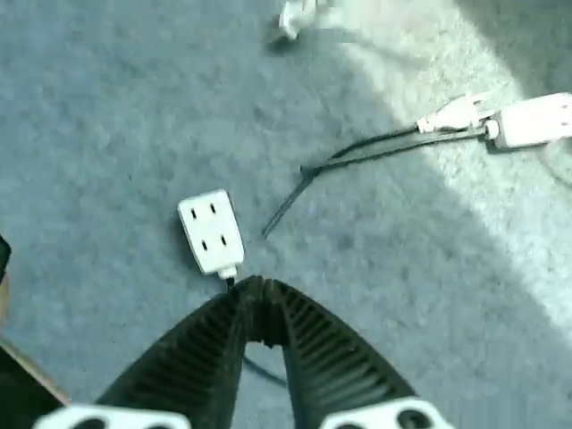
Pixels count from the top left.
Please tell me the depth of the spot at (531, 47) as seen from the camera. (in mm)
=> 278
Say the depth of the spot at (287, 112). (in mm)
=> 261
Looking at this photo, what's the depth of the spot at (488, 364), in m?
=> 0.294
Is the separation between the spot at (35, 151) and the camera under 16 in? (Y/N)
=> Y.
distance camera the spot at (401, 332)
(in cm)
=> 28.3
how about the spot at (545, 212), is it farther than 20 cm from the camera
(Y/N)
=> Y.
